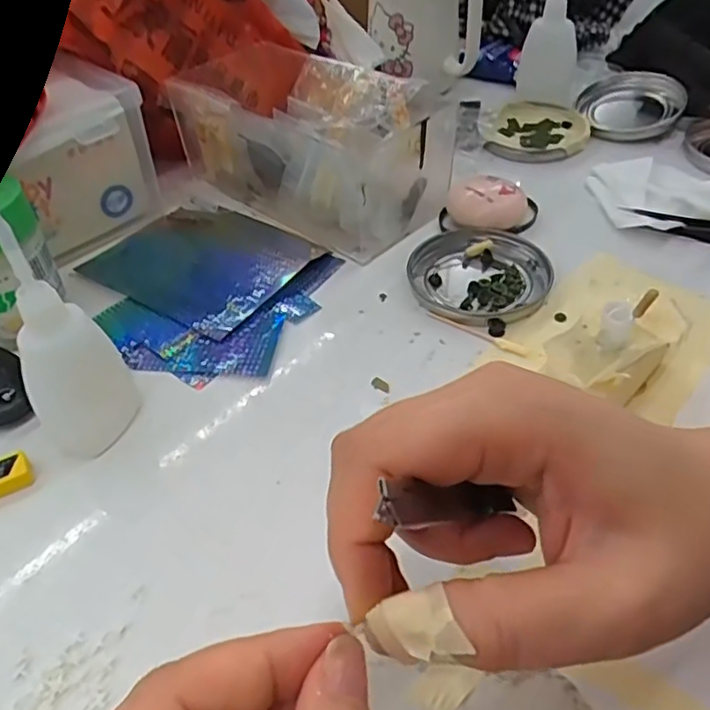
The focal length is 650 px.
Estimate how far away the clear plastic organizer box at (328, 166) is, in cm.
42.6
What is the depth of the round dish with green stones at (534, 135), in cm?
48.8
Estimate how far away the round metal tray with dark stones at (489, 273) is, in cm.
36.8
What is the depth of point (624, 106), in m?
0.49
